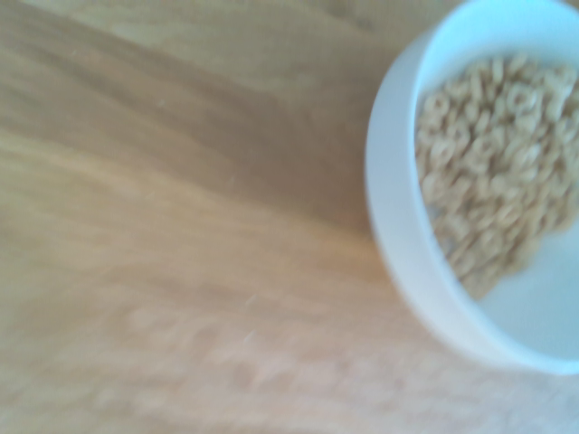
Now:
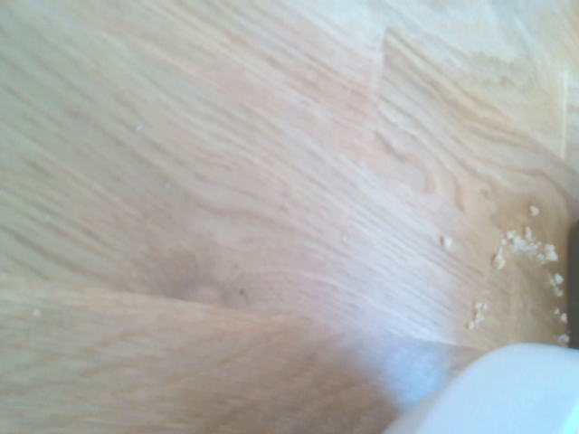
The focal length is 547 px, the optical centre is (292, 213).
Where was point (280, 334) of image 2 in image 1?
[404, 29]
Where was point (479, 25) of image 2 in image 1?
out of view
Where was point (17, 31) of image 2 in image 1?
out of view
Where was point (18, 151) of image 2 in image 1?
out of view
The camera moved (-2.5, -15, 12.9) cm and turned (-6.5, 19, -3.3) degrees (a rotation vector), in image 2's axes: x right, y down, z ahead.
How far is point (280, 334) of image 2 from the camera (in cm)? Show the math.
Same point in image 1: (404, 29)
Lens distortion: small
Without the rotation = (404, 29) rotated by (6.5, -19, 3.3) degrees = (234, -38)
Shift in y = -38 - 334 = -372 px
Pixels from centre = -38 - 213 = -251 px
Depth = (focal length * move down - pixels from centre * move ahead) / shift = (547 * (-15) - (-251) * 12.9) / (-372) = (-8205 - (-3237.9)) / (-372) = -4967.1 / (-372) = 13.4 cm
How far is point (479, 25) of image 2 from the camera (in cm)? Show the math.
Same point in image 1: out of view, so can't triangulate
Estimated depth ≈ 21.6 cm
